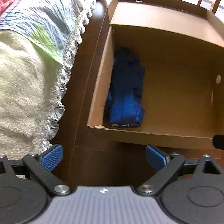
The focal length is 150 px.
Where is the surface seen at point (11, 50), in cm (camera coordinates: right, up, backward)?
(-16.6, 10.2, -18.1)

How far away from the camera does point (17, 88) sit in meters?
0.202

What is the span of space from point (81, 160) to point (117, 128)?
217 millimetres

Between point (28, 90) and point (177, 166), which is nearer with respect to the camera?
point (177, 166)

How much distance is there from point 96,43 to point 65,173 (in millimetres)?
611

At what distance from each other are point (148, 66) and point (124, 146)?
272 millimetres

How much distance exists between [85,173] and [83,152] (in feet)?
0.244

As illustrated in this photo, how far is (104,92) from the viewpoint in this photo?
0.903ft

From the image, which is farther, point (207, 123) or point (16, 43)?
point (207, 123)

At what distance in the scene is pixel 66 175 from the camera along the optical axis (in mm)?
451

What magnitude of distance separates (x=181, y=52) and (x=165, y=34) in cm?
7.3

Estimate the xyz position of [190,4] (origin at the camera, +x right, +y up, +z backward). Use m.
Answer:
(0.288, 0.387, -0.356)

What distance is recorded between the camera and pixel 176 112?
0.352 meters

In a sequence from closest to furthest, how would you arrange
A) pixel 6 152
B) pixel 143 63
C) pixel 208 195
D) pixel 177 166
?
pixel 208 195, pixel 177 166, pixel 6 152, pixel 143 63

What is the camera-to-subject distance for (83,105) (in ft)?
1.827

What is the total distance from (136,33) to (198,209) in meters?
0.358

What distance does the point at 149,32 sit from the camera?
0.302 m

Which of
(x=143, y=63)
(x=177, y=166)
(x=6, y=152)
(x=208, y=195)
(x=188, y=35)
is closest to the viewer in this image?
(x=208, y=195)

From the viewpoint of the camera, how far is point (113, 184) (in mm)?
441

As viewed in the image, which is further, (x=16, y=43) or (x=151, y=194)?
(x=16, y=43)

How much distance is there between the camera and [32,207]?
42mm

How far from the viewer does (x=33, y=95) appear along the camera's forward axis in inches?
9.88

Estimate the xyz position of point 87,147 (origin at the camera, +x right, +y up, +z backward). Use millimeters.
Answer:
(-85, -125, -491)
